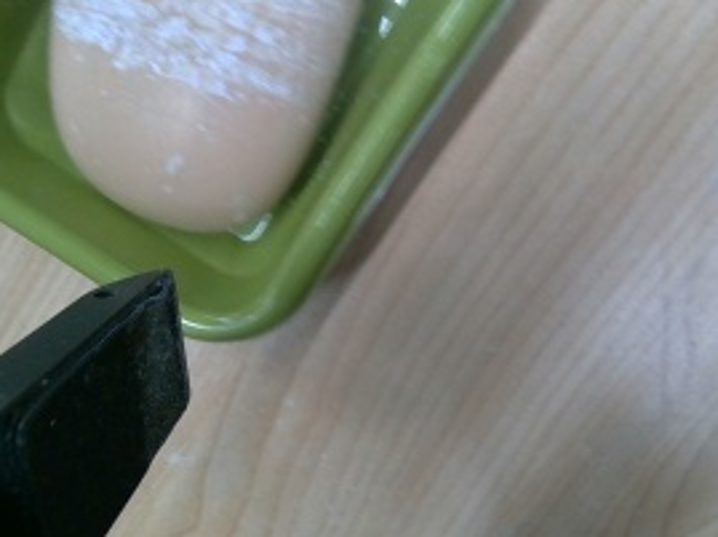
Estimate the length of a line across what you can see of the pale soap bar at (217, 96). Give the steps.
True size ≈ 5.4 cm
Edge pixels: (52, 96), (329, 96)
Size in the image = 329 − 52 = 277 px
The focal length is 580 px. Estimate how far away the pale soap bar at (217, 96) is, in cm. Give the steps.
Distance from the camera = focal length × true size / size in the image = 580 × 5.4 / 277 = 11.3 cm
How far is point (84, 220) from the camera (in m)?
0.126
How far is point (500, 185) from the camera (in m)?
0.146
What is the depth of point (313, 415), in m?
0.165
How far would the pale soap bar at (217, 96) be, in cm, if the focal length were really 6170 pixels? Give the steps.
Distance from the camera = focal length × true size / size in the image = 6170 × 5.4 / 277 = 120.3 cm
